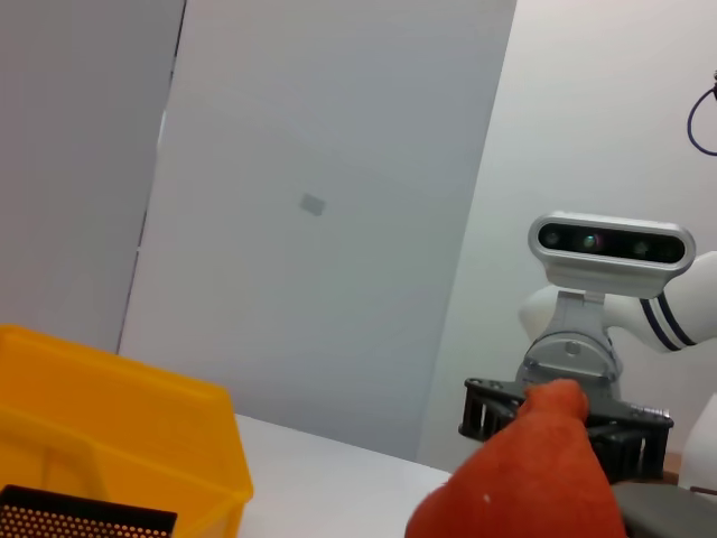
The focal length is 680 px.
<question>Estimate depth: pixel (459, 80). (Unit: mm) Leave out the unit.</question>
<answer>863</answer>
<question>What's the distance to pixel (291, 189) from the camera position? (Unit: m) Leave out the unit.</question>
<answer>0.858</answer>
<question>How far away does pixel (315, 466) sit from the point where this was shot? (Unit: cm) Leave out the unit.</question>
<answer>68.5</answer>
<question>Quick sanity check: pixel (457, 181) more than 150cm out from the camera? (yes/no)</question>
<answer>no</answer>
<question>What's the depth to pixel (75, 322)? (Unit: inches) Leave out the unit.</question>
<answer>29.4</answer>
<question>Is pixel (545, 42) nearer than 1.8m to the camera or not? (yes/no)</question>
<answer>no</answer>
